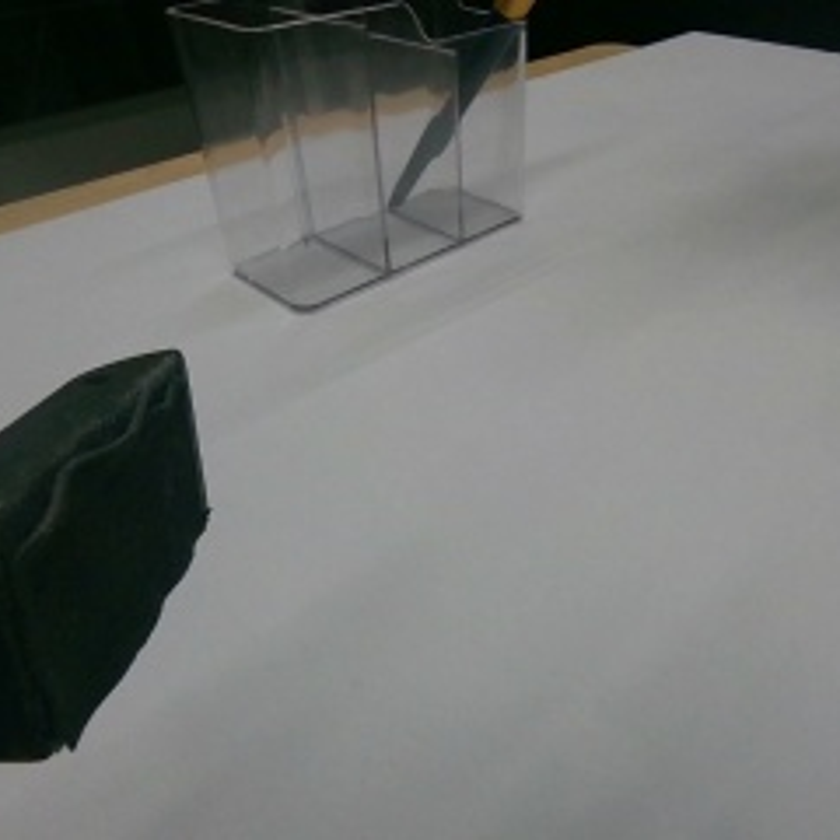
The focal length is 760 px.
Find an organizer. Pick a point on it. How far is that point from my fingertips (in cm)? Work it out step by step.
Where the fingertips would meet: at (520, 387), depth: about 10.8 cm
Organizer: at (355, 96), depth: about 26.9 cm
Ahead = object depth - fingertip depth = 26.9 - 10.8 = 16.1 cm
Right of the fingertips: about -5.2 cm
Down from the fingertips: about -11.1 cm
Total distance = sqrt(ahead^2 + right^2 + down^2) = sqrt(16.1^2 + (-5.2)^2 + (-11.1)^2) = 20.2 cm
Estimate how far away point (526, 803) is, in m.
0.144
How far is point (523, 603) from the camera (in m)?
0.183
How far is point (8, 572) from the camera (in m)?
0.063
